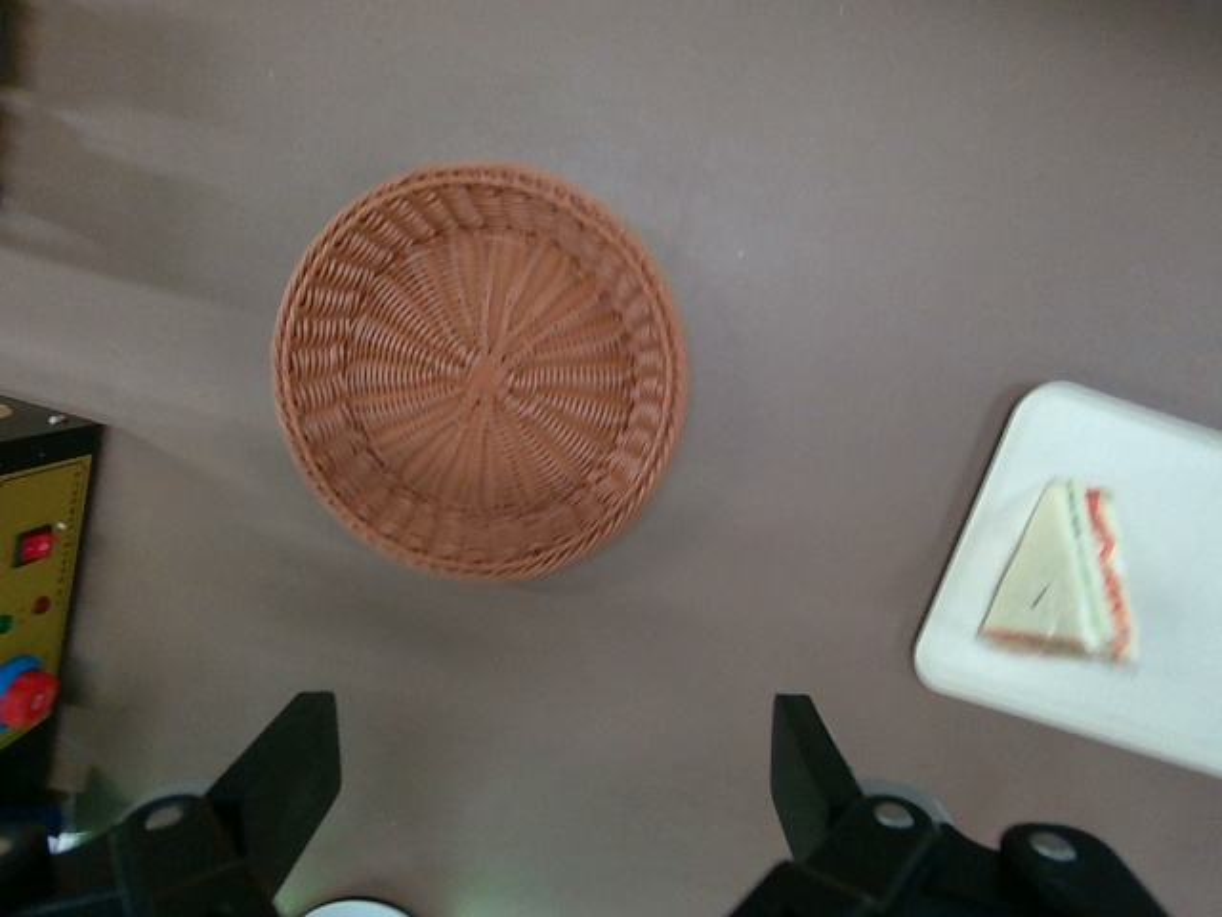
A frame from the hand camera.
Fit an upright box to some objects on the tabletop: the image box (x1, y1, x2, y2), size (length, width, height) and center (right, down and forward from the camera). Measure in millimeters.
1. brown wicker basket: [273, 164, 687, 581]; [282, 280, 57]; [-91, -59, 546] mm

